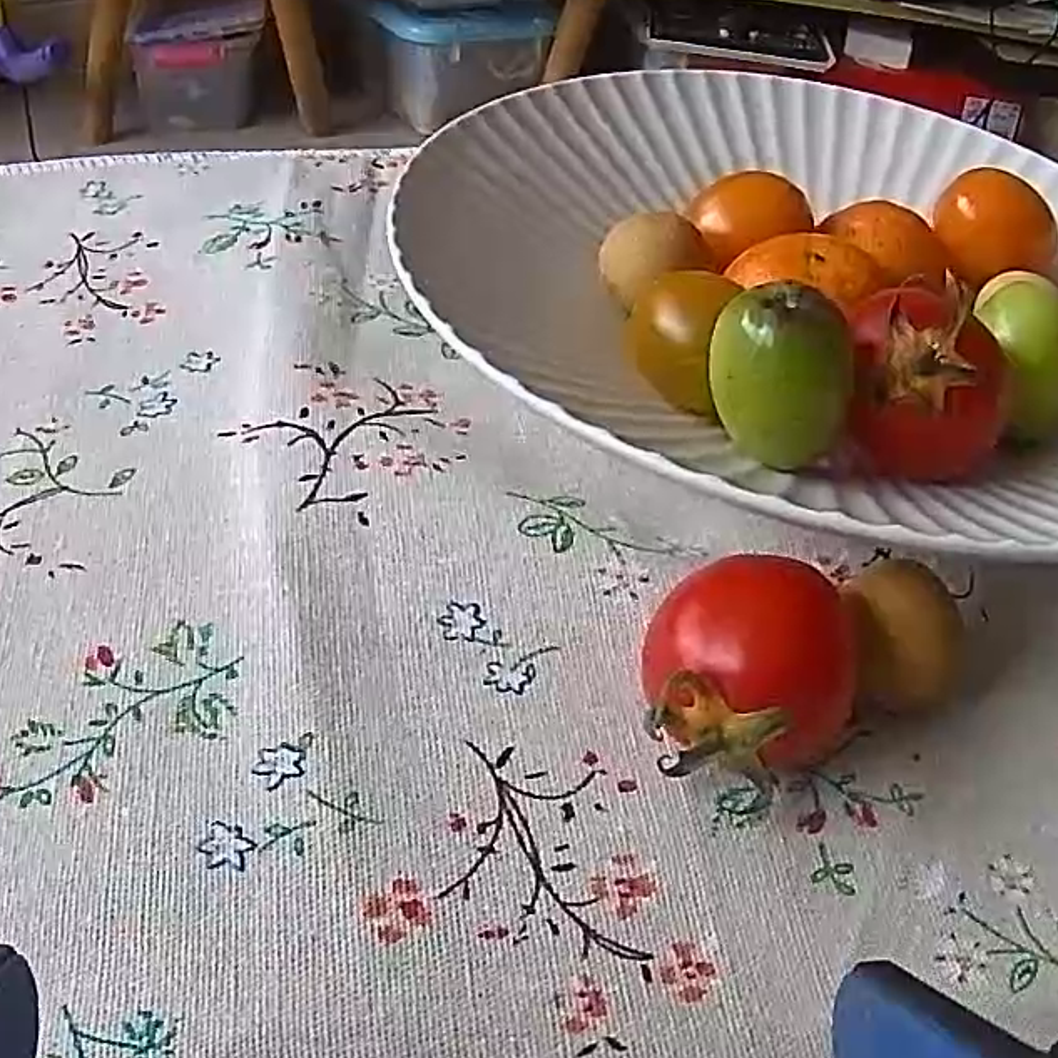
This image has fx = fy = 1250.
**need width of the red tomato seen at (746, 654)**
35 mm

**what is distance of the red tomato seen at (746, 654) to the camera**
192 mm

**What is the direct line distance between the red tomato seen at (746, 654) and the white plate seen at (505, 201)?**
147 mm

